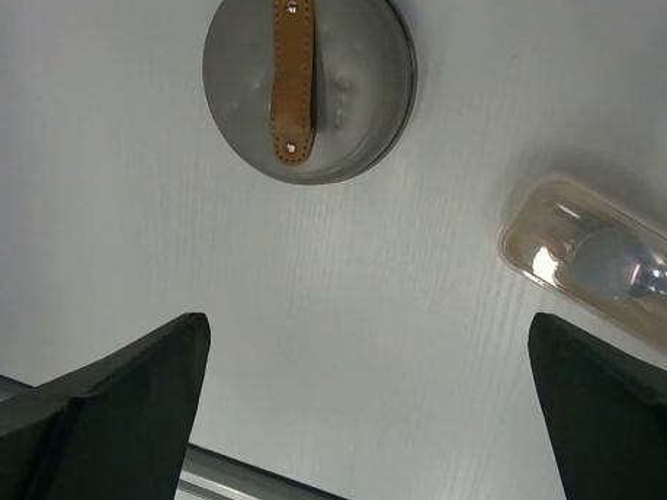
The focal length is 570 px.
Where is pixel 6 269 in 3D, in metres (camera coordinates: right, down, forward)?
(-0.231, 0.014, 0.417)

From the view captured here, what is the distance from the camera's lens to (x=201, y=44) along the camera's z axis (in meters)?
0.310

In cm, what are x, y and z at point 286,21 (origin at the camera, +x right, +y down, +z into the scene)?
(-2.1, -10.5, 26.2)

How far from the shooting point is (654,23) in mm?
232

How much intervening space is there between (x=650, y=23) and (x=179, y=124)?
9.62 inches

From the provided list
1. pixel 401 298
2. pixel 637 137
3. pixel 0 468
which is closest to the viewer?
pixel 0 468

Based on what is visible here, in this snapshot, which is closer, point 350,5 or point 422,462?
point 350,5

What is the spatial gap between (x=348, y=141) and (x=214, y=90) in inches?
2.94

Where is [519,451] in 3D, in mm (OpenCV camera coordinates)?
(107, 115, 318)

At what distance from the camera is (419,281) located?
0.308m

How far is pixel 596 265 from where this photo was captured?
0.248 meters

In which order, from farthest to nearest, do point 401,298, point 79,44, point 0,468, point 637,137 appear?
point 79,44, point 401,298, point 637,137, point 0,468

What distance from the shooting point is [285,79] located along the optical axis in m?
0.265

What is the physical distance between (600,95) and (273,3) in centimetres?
15.4

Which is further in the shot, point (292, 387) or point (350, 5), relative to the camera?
point (292, 387)

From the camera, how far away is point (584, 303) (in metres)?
0.258

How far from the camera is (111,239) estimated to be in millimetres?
375

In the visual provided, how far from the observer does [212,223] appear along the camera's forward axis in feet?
1.125

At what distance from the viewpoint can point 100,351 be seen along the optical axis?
1.345 ft

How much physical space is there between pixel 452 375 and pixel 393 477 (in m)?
0.086

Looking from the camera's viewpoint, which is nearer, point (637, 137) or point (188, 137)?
point (637, 137)

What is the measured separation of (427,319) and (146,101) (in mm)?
203

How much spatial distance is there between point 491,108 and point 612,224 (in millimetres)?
78
